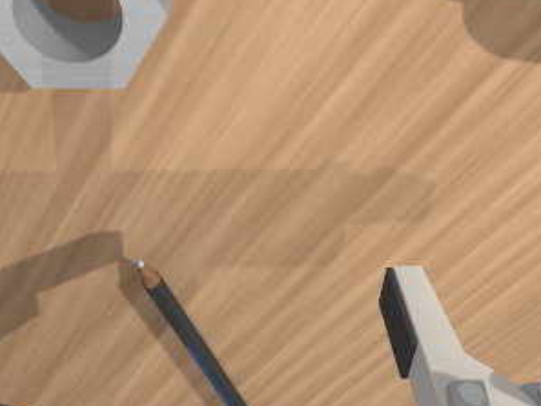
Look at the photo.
Say whether the pencil at x=203, y=355 sits closer to the lens than the nut at x=53, y=35 does. Write 1 for yes and 0 for no.
Answer:
0
What is the depth value of the point at x=28, y=71?
Answer:
The point at x=28, y=71 appears at a camera distance of 0.137 meters.
Which has more distance from the camera: the point at x=286, y=365 or the point at x=359, y=186?
Answer:
Between the point at x=359, y=186 and the point at x=286, y=365, the more distant from the lens is the point at x=286, y=365.
How far is the point at x=144, y=148 from where the picture was taken?
Answer:
Looking through the camera, the point at x=144, y=148 is about 0.182 meters away.
Give the depth of the point at x=164, y=70 relative to the camera.
Answer:
The estimated depth of the point at x=164, y=70 from the camera is 0.163 meters.
